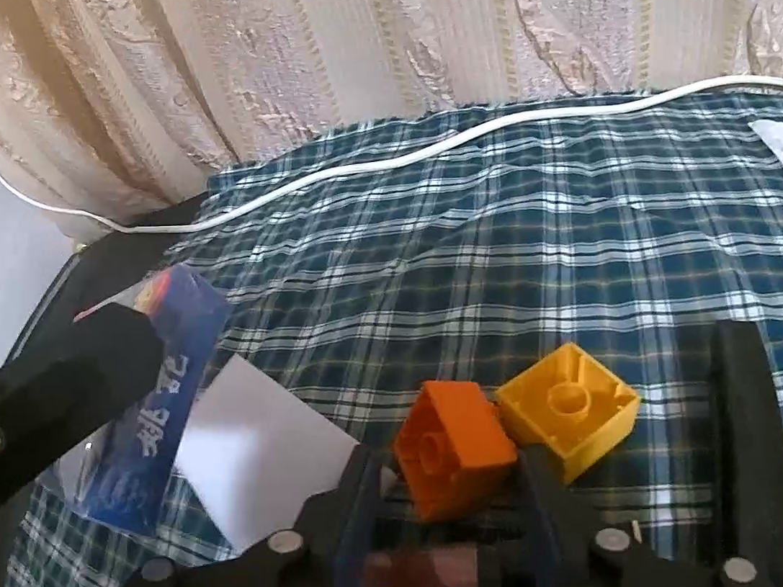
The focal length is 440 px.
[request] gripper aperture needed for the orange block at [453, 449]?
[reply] I'd say 33 mm.
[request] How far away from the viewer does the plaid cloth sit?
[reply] Approximately 192 mm.
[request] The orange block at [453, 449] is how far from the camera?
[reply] Approximately 115 mm.
